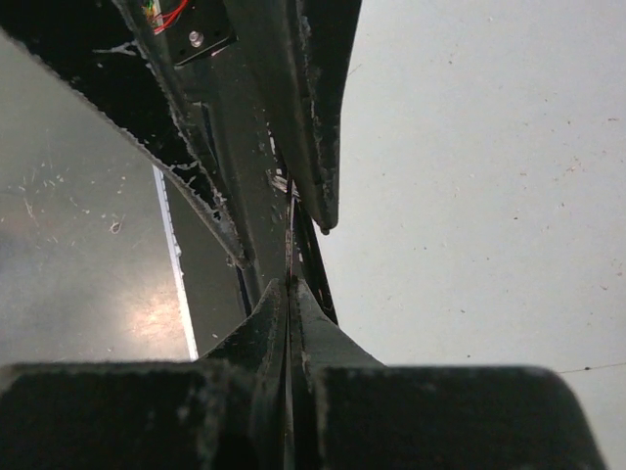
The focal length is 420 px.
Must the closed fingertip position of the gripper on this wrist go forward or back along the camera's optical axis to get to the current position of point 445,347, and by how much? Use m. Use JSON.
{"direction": "forward", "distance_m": 0.162}

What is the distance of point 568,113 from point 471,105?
0.062 meters

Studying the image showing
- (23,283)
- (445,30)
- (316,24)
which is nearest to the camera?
(316,24)

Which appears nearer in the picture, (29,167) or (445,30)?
(445,30)

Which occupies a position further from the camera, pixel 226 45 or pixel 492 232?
pixel 226 45

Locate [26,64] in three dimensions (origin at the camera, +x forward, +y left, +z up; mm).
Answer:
(480, 341, 204)

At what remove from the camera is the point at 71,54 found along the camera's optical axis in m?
0.055

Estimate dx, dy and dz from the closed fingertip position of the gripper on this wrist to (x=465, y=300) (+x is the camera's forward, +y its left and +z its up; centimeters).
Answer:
(16.0, -11.8, -2.9)

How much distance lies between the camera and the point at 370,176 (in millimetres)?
338

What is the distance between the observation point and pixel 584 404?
28.0 cm

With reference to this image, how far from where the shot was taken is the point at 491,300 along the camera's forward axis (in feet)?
0.995

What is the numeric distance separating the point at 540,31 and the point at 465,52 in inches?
1.96

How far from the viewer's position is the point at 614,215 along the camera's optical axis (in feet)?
0.923

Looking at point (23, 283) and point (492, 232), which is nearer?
point (492, 232)

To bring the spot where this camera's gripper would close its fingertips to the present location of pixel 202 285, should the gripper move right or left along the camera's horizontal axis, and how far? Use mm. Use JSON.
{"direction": "left", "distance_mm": 92}

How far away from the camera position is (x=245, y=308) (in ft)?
1.185

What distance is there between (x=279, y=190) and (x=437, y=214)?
13.1 cm

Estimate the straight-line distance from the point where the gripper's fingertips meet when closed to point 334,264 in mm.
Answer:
197

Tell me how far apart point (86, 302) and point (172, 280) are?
0.369 feet

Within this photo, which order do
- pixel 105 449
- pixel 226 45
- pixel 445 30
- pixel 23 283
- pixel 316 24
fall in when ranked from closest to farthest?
1. pixel 105 449
2. pixel 316 24
3. pixel 445 30
4. pixel 226 45
5. pixel 23 283

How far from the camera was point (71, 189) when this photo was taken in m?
0.441

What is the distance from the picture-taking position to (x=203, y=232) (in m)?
0.380

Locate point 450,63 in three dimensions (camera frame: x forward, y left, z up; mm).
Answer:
(322, -103, 129)

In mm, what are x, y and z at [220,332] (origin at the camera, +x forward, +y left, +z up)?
(369, 82, -86)

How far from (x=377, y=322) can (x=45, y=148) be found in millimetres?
411

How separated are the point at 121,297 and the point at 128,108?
389 millimetres

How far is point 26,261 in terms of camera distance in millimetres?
458
